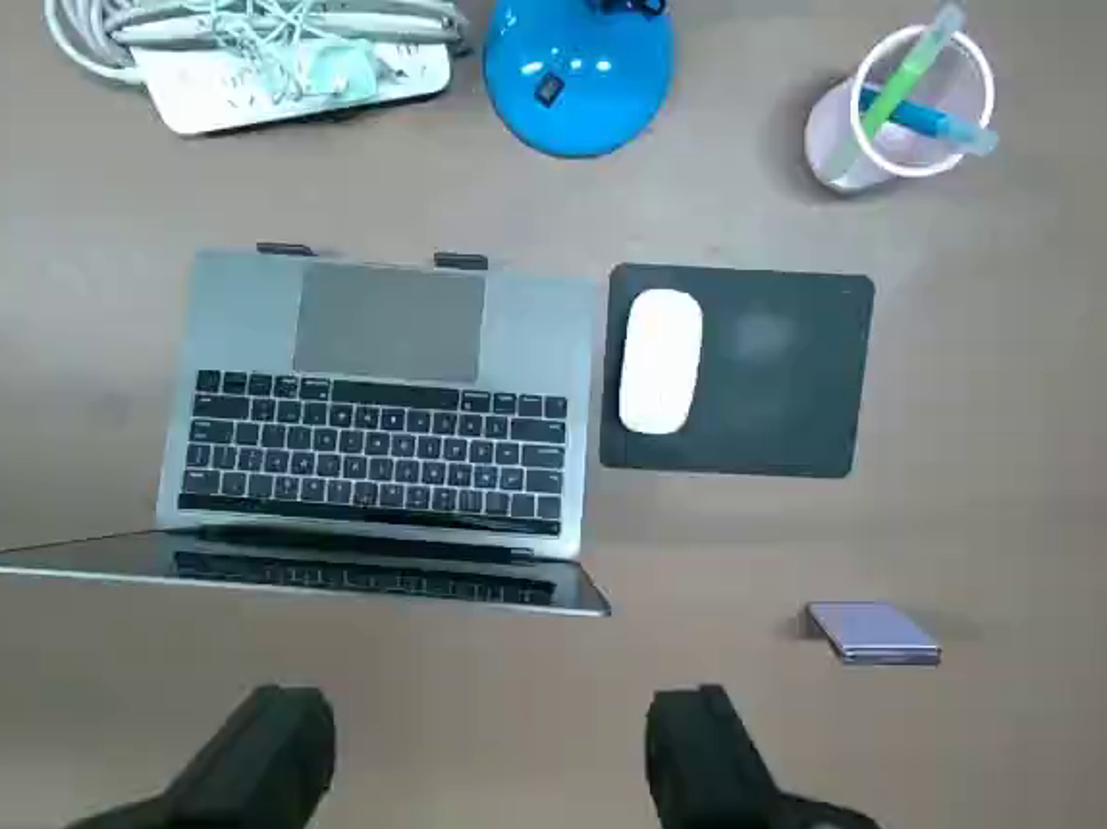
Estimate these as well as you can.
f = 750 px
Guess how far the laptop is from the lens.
The camera is 0.543 m from the laptop.
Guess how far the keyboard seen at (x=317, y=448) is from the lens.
The camera is 0.540 m from the keyboard seen at (x=317, y=448).
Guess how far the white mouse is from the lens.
The camera is 0.571 m from the white mouse.
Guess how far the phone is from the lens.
The camera is 0.581 m from the phone.
